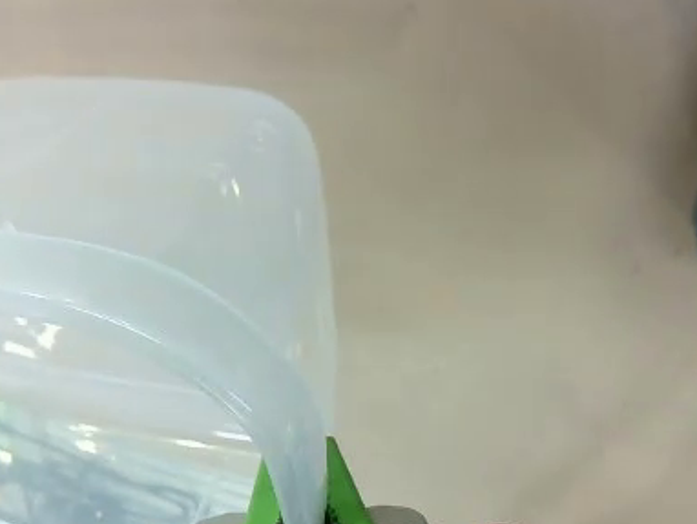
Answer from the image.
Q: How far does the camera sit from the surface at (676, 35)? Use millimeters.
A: 281 mm
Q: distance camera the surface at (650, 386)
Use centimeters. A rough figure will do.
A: 39 cm
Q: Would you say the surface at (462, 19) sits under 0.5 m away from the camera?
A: Yes
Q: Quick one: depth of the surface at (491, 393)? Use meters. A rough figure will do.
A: 0.42 m
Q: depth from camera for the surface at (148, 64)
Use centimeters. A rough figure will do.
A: 35 cm
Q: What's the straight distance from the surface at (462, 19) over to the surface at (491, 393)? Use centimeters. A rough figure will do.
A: 24 cm
